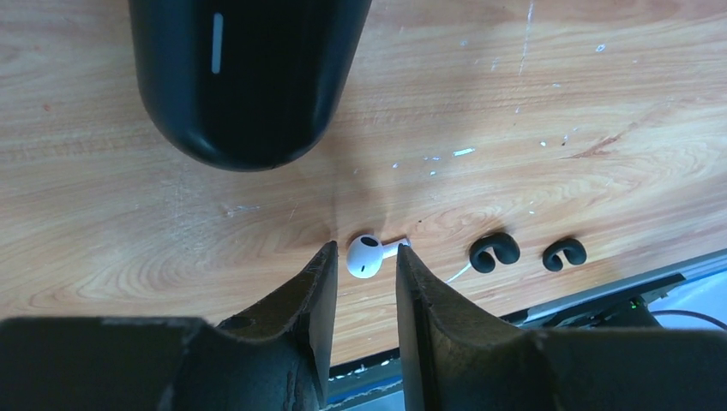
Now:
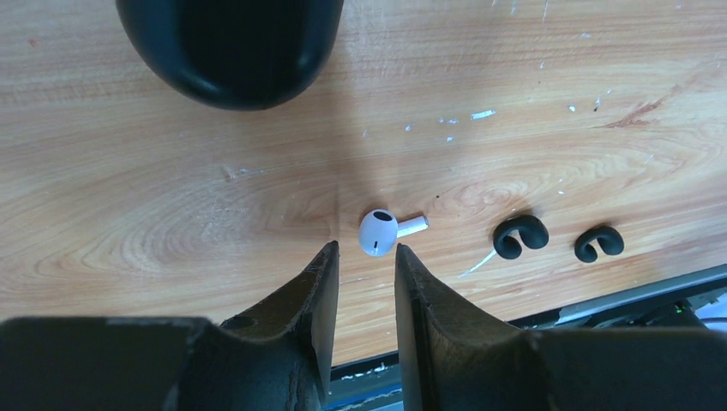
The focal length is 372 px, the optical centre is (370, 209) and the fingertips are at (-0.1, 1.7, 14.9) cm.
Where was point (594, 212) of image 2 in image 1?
[561, 227]
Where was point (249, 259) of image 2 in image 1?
[241, 283]
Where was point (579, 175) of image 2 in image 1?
[548, 198]
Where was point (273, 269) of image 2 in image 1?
[263, 289]
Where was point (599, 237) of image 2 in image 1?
[565, 249]
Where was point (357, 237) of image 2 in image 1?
[344, 260]
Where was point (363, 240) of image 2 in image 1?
[350, 262]
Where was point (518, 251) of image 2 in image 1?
[491, 265]
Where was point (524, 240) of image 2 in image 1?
[497, 255]
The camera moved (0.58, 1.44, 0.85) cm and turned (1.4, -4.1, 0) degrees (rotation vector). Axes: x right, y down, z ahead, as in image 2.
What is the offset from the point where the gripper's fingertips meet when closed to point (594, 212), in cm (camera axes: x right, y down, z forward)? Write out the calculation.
Same point in image 1: (561, 227)
Lens distortion: small
Corrected for the turn = (561, 227) rotated by (-1.4, 4.1, 0) degrees = (596, 237)
Disparity in y = 237 - 212 = 25 px
Pixels from centre = 237 - 209 = 28 px
Depth = (focal length * move down - pixels from centre * move ahead) / disparity = (372 * 1.44 - 28 * 0.85) / 25 = (535.68 - 23.8) / 25 = 511.88 / 25 = 20.5 cm
Right of the camera ~ 12.5 cm
Down from the camera ~ 0.2 cm
From the fingertips = (right, down, depth) - fingertips = (12.5, 0.2, 20.5) - (-0.1, 1.7, 14.9) = (12.6, -1.5, 5.6) cm
Would closing now pinch that exact spot? no
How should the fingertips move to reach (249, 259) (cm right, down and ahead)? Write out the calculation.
Same point in image 1: (241, 283)
Lens distortion: small
Corrected for the turn = (241, 283) rotated by (-1.4, 4.1, 0) degrees = (270, 291)
Disparity in y = 291 - 259 = 32 px
Pixels from centre = 291 - 209 = 82 px
Depth = (focal length * move down - pixels from centre * move ahead) / disparity = (372 * 1.44 - 82 * 0.85) / 32 = (535.68 - 69.7) / 32 = 465.98 / 32 = 14.6 cm
Right of the camera = (x - centre x) * depth / focal length = (249 - 370) * 14.6 / 372 = -4.7 cm
Down from the camera = (y - centre y) * depth / focal length = (259 - 209) * 14.6 / 372 = 2.0 cm
From the fingertips = (right, down, depth) - fingertips = (-4.7, 2.0, 14.6) - (-0.1, 1.7, 14.9) = (-4.6, 0.3, -0.3) cm
Would closing now pinch that exact spot? maybe
